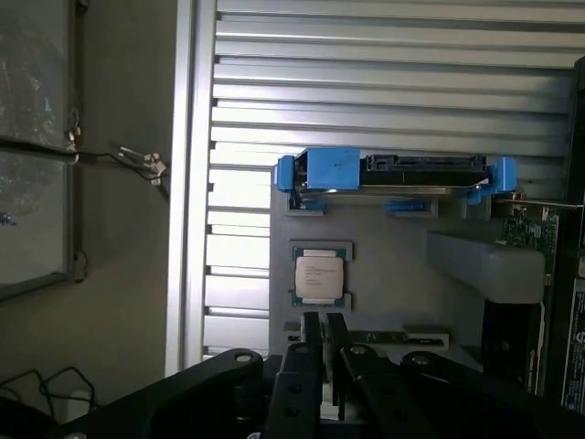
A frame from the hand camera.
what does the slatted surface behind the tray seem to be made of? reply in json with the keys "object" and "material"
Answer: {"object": "slatted surface", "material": "metal"}
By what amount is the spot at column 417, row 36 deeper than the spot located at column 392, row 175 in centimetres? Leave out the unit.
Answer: 14.6
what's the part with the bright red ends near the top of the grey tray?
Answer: its ends are actually blue, not red, and it looks like a dark computer part held in a slot.
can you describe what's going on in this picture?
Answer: a black gripper reaches in from the bottom over a grey tray holding computer parts, including a square chip. the tray sits on a shiny slatted surface, with more electronics along the right side. on the left there's a plain floor with some dark cables and part of a framed panel.
